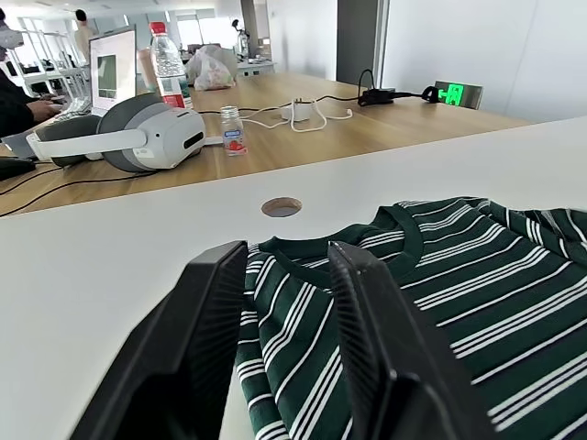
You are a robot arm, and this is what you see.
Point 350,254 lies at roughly 82 millimeters from the camera.
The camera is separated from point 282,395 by 153 millimeters.
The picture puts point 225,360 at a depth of 71 millimeters.
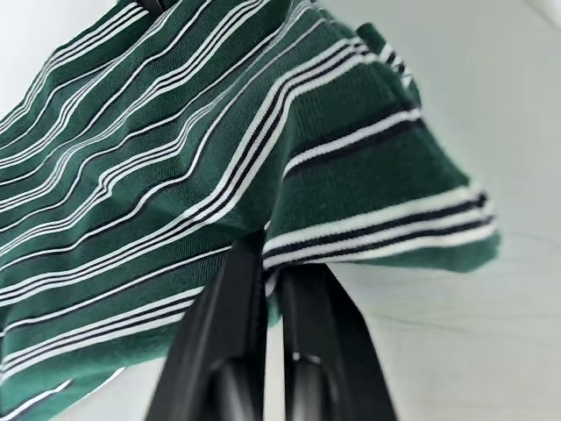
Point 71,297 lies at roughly 124 millimeters from the camera.
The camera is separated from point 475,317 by 109 millimeters.
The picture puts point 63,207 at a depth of 155 millimeters.
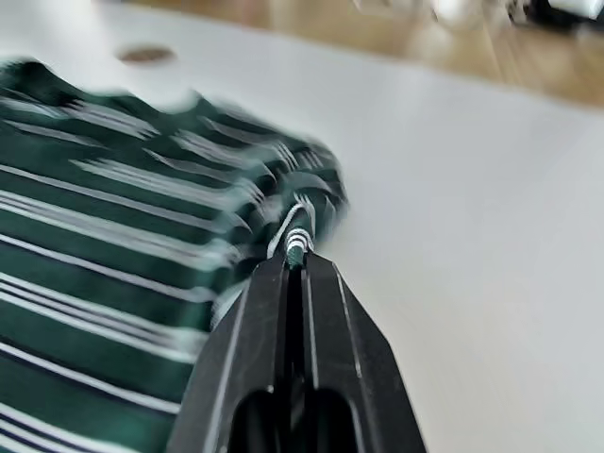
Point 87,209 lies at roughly 138 millimeters from the camera.
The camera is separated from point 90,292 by 112 millimeters.
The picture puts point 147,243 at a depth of 129 millimeters.
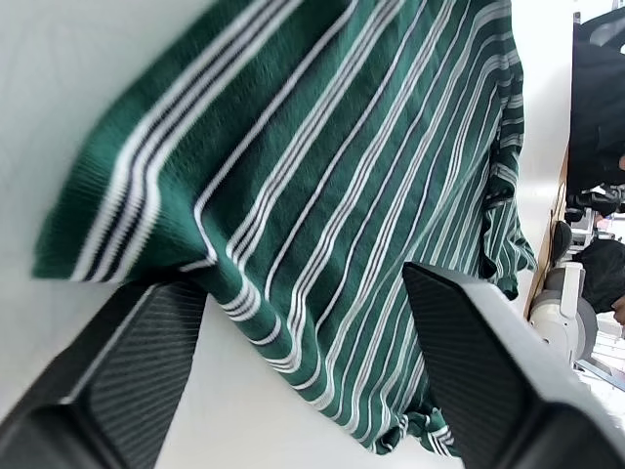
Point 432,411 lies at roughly 264 millimeters from the camera.
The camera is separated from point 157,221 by 72 millimeters.
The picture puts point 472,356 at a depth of 66 millimeters.
